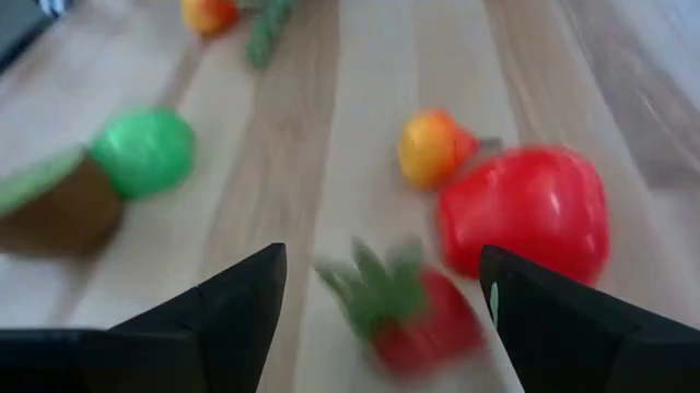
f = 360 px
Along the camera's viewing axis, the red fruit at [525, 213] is 115mm out.
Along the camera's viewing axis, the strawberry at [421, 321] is 111mm out.
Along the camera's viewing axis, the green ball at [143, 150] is 158mm out.
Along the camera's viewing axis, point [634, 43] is 188mm out.
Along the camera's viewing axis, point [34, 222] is 122mm out.
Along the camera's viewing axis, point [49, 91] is 227mm out.
